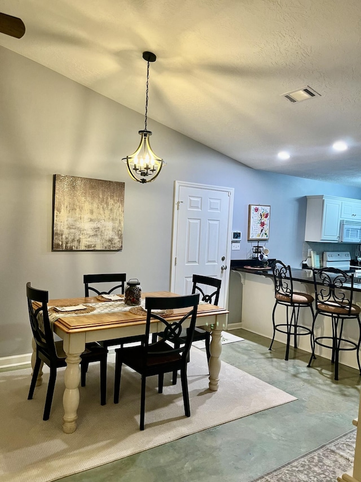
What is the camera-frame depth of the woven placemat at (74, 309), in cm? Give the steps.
Opposite edges: (48, 311), (95, 308)
Physical size parallel to the image plane ~ 37.0 cm
Size in pixels = sqrt((95 - 48)**2 + (311 - 308)**2) = 47 px
Focal length ~ 360 px
Depth = focal length * physical size / size in pixels = 360 * 37.0 / 47 = 283.4 cm
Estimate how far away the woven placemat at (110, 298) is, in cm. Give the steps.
Opposite edges: (97, 297), (124, 297)
Physical size parallel to the image plane ~ 24.9 cm
Size in pixels = 124 - 97 = 27 px
Depth = focal length * physical size / size in pixels = 360 * 24.9 / 27 = 332.0 cm
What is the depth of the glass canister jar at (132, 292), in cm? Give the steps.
Opposite edges: (133, 279), (132, 306)
Physical size parallel to the image plane ~ 23.3 cm
Size in pixels = sqrt((133 - 132)**2 + (306 - 279)**2) = 27 px
Depth = focal length * physical size / size in pixels = 360 * 23.3 / 27 = 310.7 cm
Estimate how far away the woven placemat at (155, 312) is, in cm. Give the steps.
Opposite edges: (129, 309), (172, 314)
Physical size parallel to the image plane ~ 35.1 cm
Size in pixels = sqrt((172 - 129)**2 + (314 - 309)**2) = 43 px
Depth = focal length * physical size / size in pixels = 360 * 35.1 / 43 = 293.9 cm
